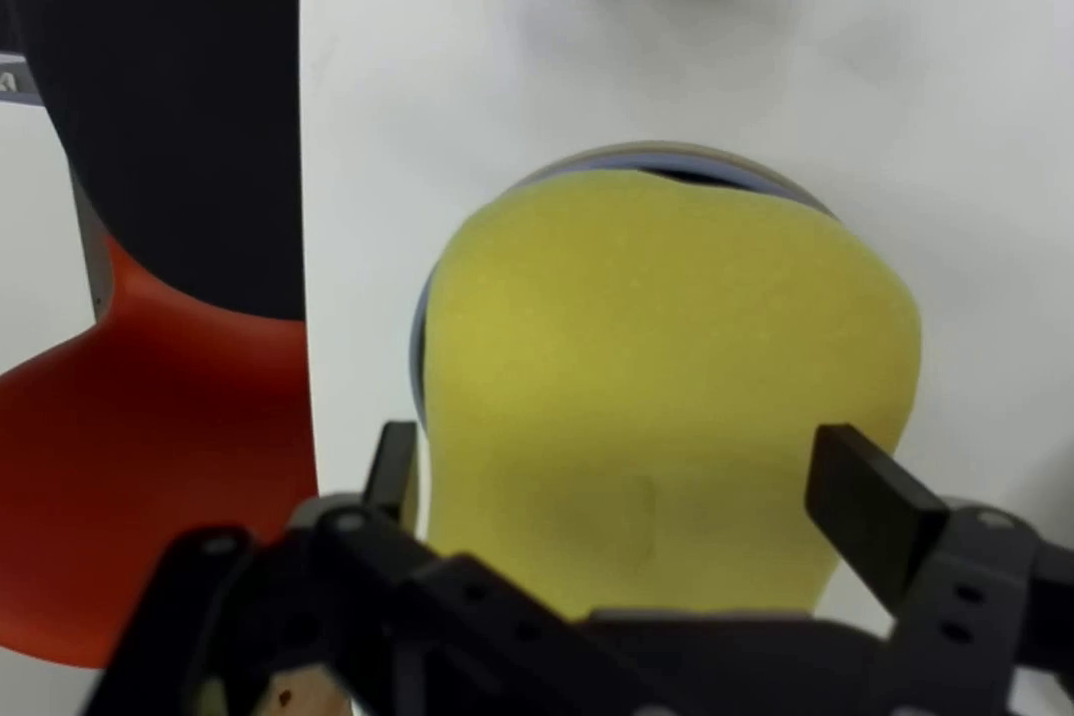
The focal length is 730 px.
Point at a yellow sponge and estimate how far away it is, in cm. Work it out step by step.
Position in the image: (671, 321)
Edge pixels: (426, 394), (913, 394)
Size in the image = 913 - 426 = 487 px
Physical size ≈ 11.9 cm
Distance from the camera = focal length · physical size / size in the image = 730 · 11.9 / 487 = 17.8 cm
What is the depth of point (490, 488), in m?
0.20
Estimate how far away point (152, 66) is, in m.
0.66
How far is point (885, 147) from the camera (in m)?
0.27
